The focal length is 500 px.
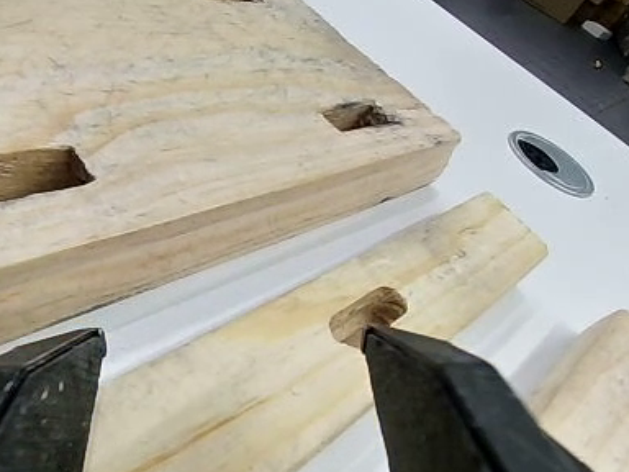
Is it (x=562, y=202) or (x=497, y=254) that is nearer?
(x=497, y=254)

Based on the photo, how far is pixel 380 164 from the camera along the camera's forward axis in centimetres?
19.8

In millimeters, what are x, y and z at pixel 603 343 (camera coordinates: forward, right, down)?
(189, 100, 39)

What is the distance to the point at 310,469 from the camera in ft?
0.40

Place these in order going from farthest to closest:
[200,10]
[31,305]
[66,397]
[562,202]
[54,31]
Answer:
[562,202] → [200,10] → [54,31] → [31,305] → [66,397]

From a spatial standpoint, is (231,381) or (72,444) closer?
(72,444)

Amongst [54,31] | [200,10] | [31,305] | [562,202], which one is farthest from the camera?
[562,202]

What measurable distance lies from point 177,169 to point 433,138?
0.409 feet

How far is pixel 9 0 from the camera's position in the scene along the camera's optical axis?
0.528ft

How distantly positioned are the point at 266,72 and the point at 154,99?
0.06m

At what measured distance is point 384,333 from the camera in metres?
0.10

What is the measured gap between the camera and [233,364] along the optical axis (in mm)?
111

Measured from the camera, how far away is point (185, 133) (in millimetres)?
154

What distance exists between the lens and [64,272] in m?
0.11

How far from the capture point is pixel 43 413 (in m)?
0.07

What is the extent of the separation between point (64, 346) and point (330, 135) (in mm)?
132

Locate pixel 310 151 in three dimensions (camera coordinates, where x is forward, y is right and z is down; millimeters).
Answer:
(177, -2, -28)

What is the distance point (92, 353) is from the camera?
0.09 m

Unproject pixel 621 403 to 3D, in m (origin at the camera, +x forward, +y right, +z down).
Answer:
(0.168, 0.096, 0.054)

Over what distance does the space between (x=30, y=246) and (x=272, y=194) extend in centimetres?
7.3

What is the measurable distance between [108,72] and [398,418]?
0.445 ft

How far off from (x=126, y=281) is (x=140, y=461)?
0.175 feet

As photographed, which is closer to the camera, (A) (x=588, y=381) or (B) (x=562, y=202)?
(A) (x=588, y=381)
